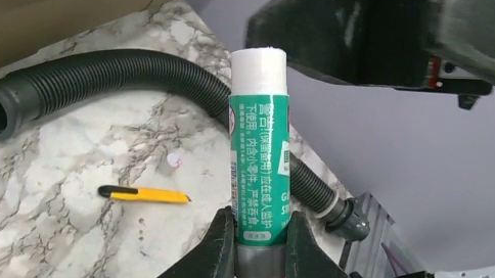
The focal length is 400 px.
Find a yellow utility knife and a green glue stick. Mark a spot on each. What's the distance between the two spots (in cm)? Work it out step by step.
Yellow utility knife: at (107, 190), depth ≈ 40.7 cm
Green glue stick: at (259, 126), depth ≈ 12.2 cm
Gap across the image ≈ 17.6 cm
Depth gap = 40.7 − 12.2 = 28.5 cm
Distance = √(gap across the image² + depth gap²) = √(17.6² + 28.5²) = 33.5 cm
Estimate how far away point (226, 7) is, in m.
0.69
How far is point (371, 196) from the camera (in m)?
0.81
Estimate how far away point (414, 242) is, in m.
0.84
